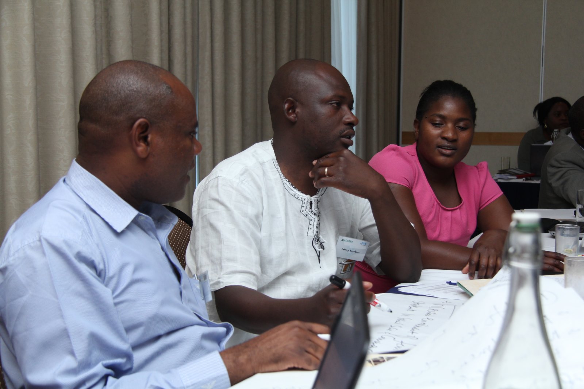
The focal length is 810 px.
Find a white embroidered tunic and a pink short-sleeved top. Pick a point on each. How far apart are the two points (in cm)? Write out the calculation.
White embroidered tunic: pixel (273, 230), depth ≈ 179.0 cm
Pink short-sleeved top: pixel (429, 204), depth ≈ 226.9 cm
Difference in the image plane ≈ 43.1 cm
Depth difference = 226.9 - 179.0 = 47.9 cm
Distance = √(difference in the image plane² + depth difference²) = √(43.1² + 47.9²) = 64.4 cm
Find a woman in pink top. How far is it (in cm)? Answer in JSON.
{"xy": [447, 190], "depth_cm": 235.4}
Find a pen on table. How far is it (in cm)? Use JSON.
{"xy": [348, 285], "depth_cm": 154.9}
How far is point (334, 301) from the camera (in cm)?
152.3
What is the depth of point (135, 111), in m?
1.443
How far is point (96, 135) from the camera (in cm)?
143.5
